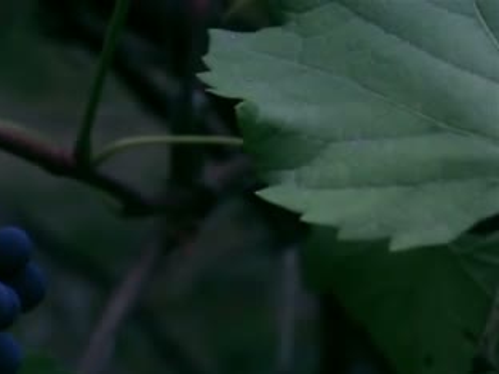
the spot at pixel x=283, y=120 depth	56.7 centimeters
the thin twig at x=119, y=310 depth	70.4 centimeters
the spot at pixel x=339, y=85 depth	57.1 centimeters
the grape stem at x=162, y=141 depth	63.8 centimeters
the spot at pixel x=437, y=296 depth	63.2 centimeters
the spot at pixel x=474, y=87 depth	57.4 centimeters
